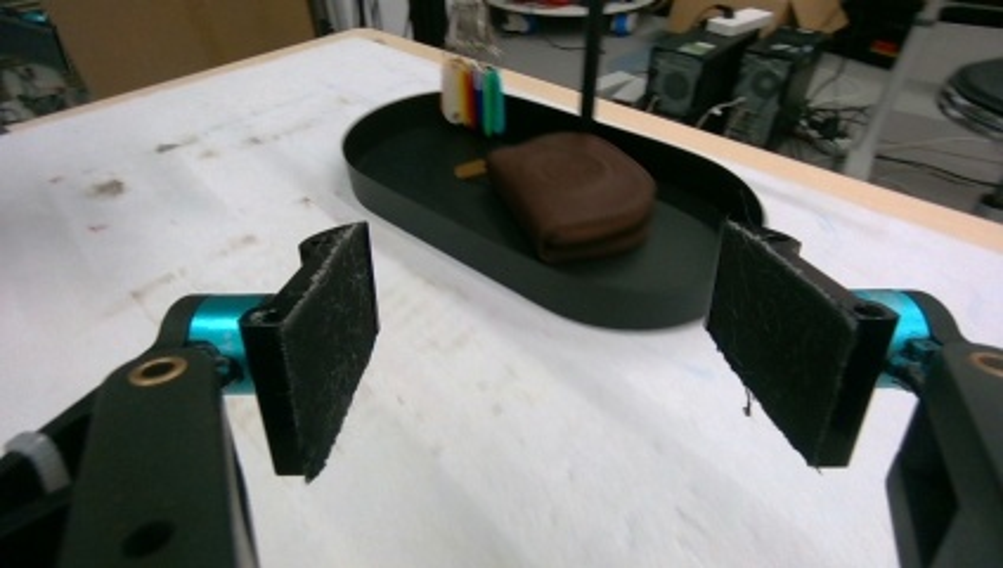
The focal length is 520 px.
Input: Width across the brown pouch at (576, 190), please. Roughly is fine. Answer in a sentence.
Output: In reality, the brown pouch at (576, 190) is 4 in wide.
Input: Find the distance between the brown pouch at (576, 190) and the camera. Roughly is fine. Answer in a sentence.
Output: The camera is separated from the brown pouch at (576, 190) by 12 in.
